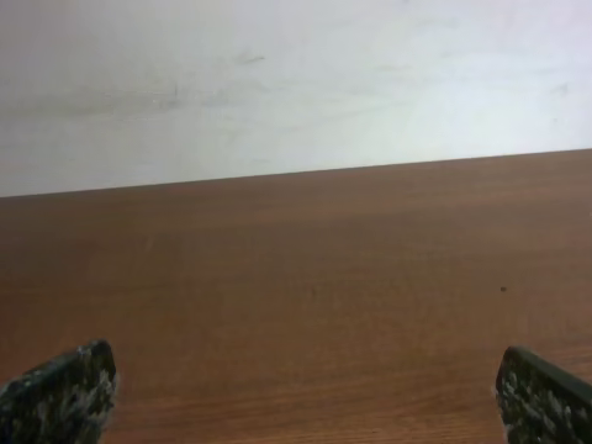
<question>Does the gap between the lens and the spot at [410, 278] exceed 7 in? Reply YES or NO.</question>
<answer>YES</answer>
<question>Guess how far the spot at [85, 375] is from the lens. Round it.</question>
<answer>Approximately 0.08 m.</answer>
